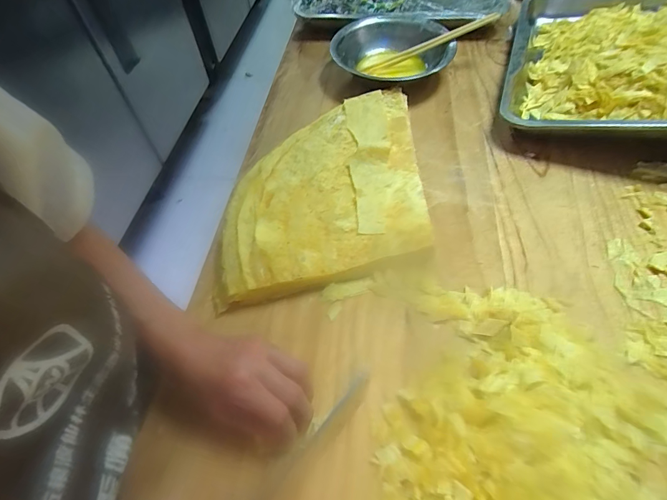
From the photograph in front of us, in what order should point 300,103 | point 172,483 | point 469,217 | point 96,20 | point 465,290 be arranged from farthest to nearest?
point 96,20, point 300,103, point 469,217, point 465,290, point 172,483

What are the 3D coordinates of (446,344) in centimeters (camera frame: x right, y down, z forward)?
(10.8, 9.0, 36.7)

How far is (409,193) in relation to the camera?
43.5cm

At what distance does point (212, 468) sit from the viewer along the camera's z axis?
0.308m

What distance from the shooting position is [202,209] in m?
1.613

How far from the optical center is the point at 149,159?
4.213 ft

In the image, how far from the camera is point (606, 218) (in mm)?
448

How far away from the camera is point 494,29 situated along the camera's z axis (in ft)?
2.183

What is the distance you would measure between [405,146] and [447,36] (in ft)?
0.792

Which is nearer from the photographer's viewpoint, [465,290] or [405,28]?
[465,290]

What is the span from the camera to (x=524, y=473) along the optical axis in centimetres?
27.9

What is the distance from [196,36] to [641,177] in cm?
172.2

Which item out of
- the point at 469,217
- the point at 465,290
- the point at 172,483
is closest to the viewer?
the point at 172,483

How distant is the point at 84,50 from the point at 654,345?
145.8 centimetres

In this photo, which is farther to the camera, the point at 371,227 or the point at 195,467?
the point at 371,227

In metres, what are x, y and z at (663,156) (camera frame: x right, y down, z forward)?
(0.408, -0.117, 0.478)

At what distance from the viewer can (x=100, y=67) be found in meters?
1.118

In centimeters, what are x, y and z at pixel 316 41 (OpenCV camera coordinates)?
(-3.2, -38.0, 66.0)

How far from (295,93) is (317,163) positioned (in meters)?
0.211

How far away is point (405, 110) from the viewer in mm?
524

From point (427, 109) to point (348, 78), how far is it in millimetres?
150

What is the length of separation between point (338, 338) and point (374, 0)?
2.179ft
